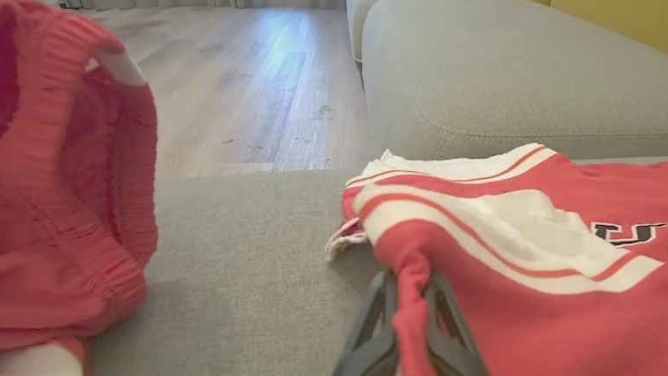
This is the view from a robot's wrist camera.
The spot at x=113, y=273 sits 0.174 m from the camera.
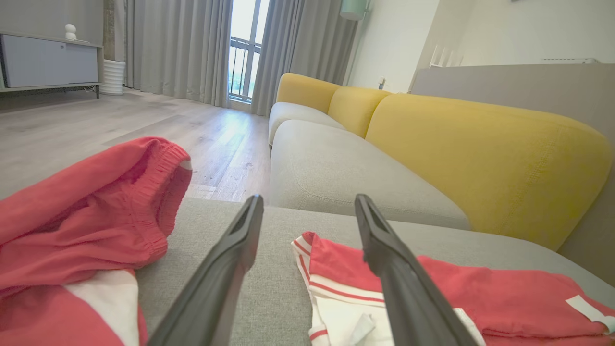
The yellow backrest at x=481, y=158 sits 0.738 m from the camera.
